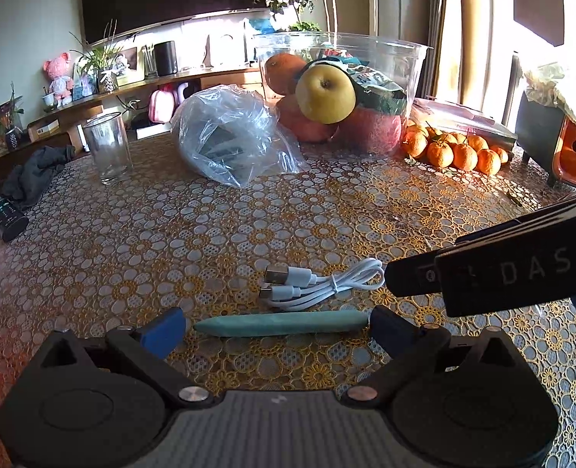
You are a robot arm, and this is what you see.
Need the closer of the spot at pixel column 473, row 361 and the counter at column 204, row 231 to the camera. The spot at pixel column 473, row 361.
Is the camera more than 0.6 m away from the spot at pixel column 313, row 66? No.
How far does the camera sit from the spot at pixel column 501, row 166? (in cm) 34.3 cm.
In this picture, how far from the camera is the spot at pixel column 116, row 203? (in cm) 26.3 cm.
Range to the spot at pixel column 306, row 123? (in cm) 31.7 cm.
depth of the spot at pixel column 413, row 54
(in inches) 11.1 in.
